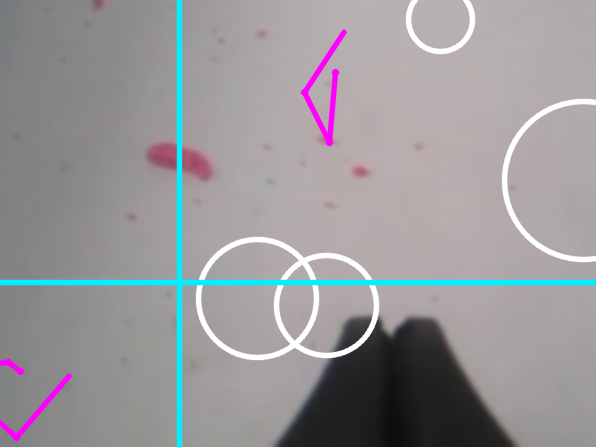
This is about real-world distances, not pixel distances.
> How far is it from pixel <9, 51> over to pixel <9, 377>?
Straight line: 160 mm.
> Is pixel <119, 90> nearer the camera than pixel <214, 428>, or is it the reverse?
Pixel <214, 428> is closer to the camera.
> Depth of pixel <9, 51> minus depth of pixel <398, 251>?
About 73 mm.
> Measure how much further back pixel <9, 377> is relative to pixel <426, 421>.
Around 175 mm deeper.
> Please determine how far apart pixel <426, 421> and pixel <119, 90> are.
They're about 286 mm apart.
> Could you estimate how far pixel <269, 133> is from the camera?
It's roughly 336 mm from the lens.
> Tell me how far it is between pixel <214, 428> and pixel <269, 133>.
Best guess: 124 mm.
